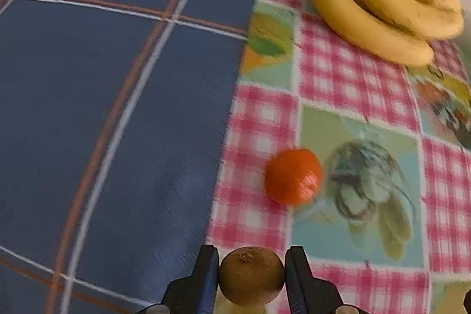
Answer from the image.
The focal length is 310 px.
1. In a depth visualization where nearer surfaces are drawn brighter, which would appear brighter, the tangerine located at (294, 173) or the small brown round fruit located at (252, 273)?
the small brown round fruit
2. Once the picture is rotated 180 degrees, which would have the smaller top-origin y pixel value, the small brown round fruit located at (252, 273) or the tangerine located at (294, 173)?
the small brown round fruit
